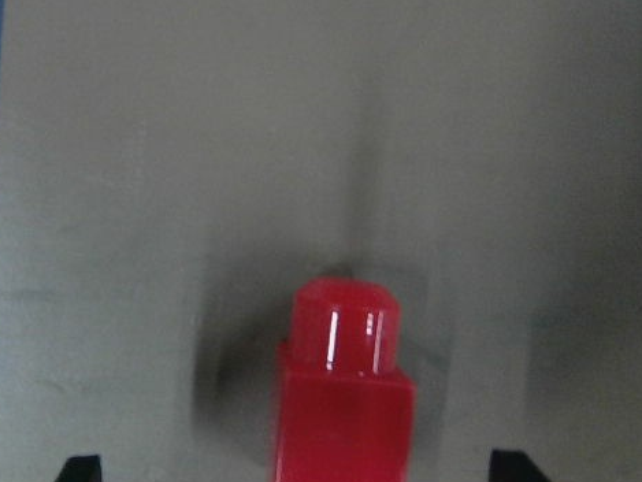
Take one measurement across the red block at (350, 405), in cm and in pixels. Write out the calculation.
Actual size: about 3.1 cm
Edges: (279, 402), (412, 409)
Apparent size = sqrt((412 - 279)^2 + (409 - 402)^2) = 133 px
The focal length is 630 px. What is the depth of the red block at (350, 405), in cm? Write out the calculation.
Distance from the camera = focal length * actual size / apparent size = 630 * 3.1 / 133 = 14.7 cm
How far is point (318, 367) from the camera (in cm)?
15.0
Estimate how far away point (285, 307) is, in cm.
17.6
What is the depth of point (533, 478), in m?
0.129
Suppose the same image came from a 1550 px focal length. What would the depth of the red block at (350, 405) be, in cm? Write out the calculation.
Distance from the camera = focal length * actual size / apparent size = 1550 * 3.1 / 133 = 36.1 cm
